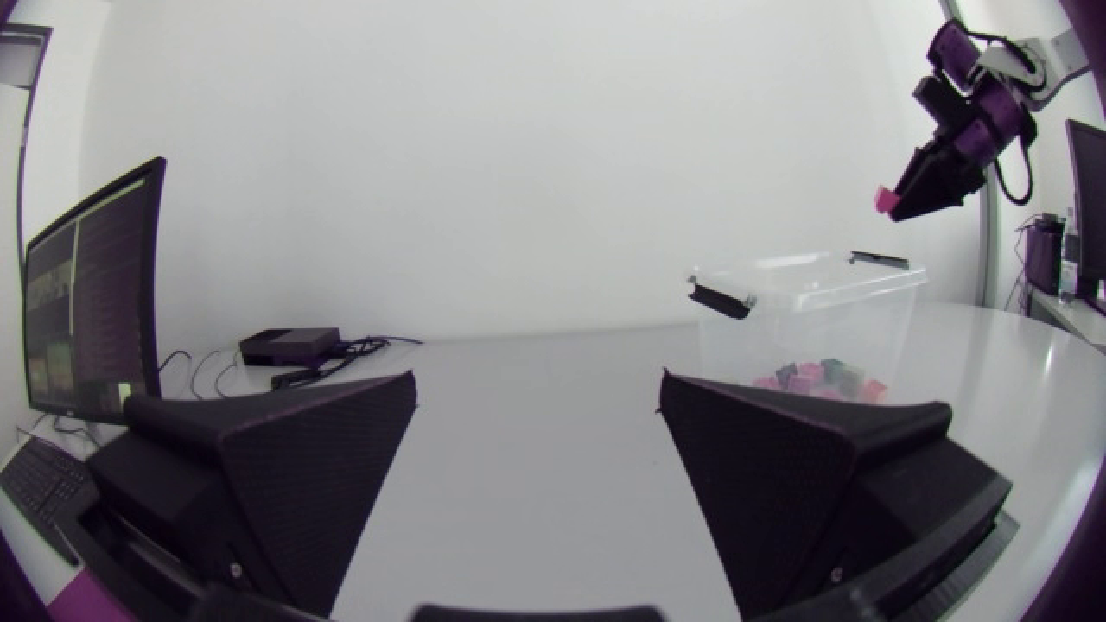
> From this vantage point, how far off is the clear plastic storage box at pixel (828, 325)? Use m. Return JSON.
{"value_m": 0.279}
